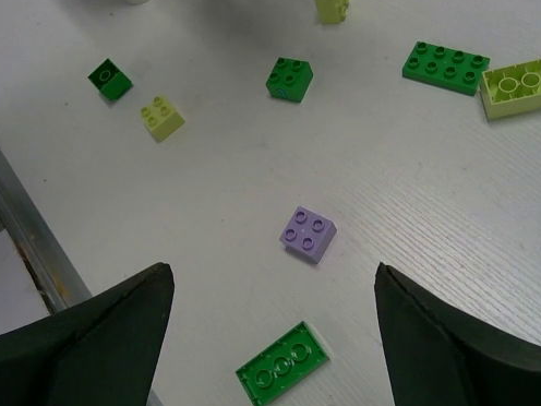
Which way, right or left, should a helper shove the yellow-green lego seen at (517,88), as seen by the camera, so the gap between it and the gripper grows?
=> right
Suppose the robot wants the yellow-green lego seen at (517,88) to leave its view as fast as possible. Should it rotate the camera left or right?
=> left
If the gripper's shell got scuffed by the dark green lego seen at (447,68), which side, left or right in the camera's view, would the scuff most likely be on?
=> right
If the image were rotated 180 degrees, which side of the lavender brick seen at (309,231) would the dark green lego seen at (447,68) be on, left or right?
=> left
